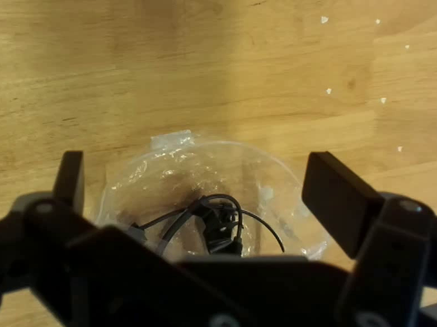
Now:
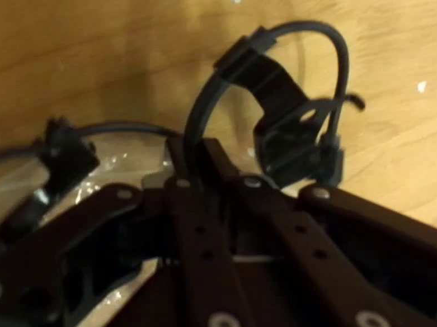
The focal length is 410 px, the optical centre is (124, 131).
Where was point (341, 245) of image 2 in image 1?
on the gripper
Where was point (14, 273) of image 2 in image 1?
on the gripper
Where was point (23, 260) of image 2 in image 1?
on the gripper
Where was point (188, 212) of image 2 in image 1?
on the gripper
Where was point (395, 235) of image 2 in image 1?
on the gripper
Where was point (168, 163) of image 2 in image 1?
on the gripper
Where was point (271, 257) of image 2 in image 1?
on the gripper
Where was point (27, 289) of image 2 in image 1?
on the gripper
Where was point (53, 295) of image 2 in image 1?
on the gripper
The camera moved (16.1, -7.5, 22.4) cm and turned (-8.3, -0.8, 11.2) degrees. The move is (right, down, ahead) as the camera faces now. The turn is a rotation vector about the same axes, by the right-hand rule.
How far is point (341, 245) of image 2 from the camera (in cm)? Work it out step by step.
In image 1: it moves with the camera, so can't triangulate
Depth ~ 11.2 cm
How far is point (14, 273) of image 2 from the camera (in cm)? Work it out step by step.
In image 1: it moves with the camera, so can't triangulate
Depth ~ 8.8 cm
